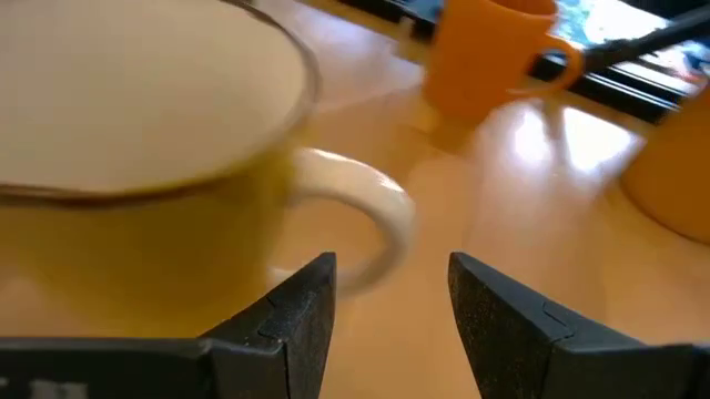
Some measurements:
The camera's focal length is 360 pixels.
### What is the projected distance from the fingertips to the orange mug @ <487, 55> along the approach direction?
About 0.201 metres along the axis.

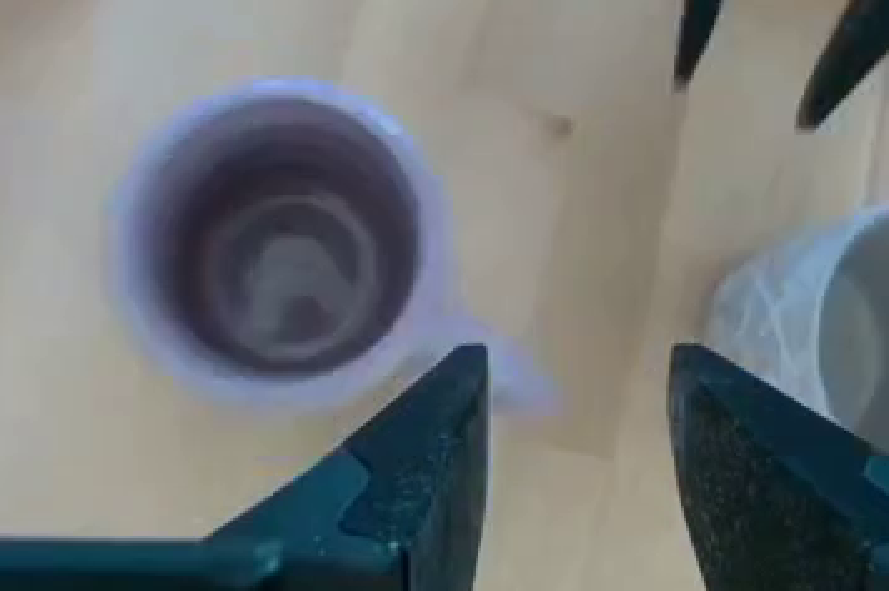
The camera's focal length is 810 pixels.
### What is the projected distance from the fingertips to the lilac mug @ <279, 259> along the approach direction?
About 0.175 metres along the axis.

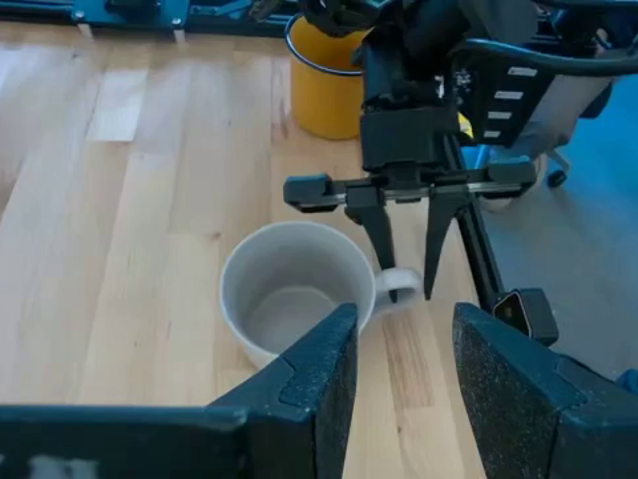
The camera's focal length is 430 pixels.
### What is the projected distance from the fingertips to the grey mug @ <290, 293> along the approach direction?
About 0.238 metres along the axis.

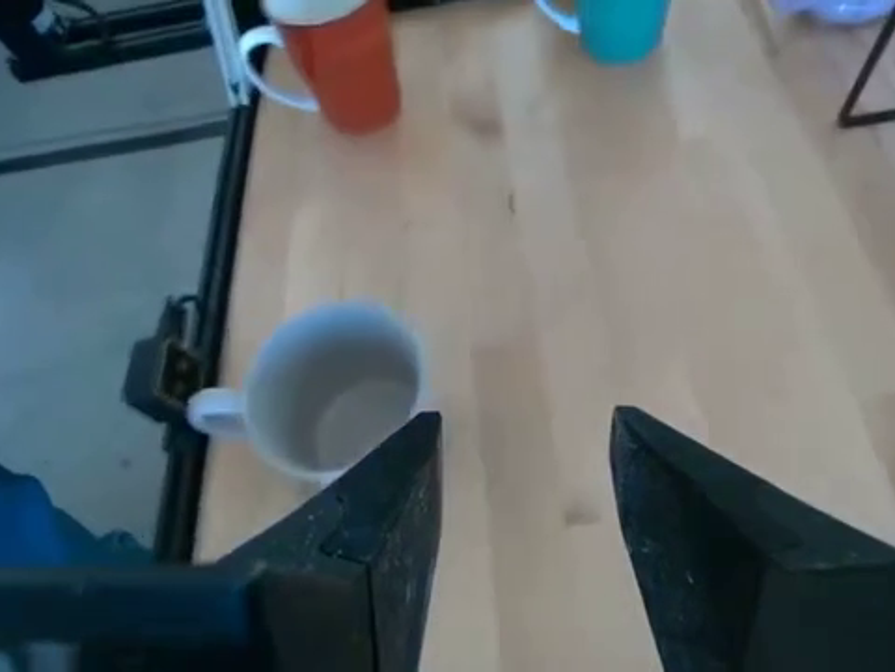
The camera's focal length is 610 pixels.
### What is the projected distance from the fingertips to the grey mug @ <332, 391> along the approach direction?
About 0.266 metres along the axis.

